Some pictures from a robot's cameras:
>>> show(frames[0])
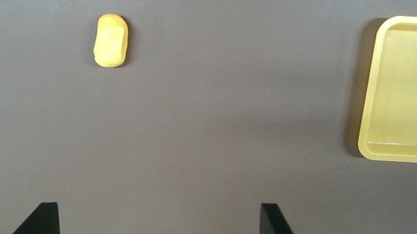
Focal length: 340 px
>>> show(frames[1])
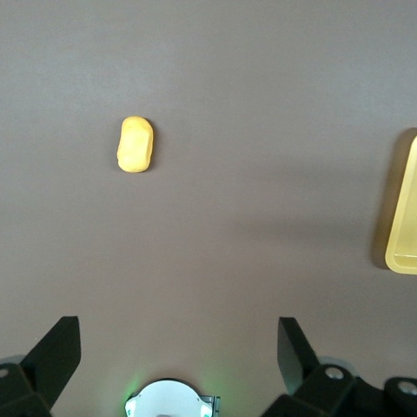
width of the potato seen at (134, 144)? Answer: 56 mm.
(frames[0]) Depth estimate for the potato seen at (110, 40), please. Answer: 576 mm.
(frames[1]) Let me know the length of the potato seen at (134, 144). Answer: 91 mm.
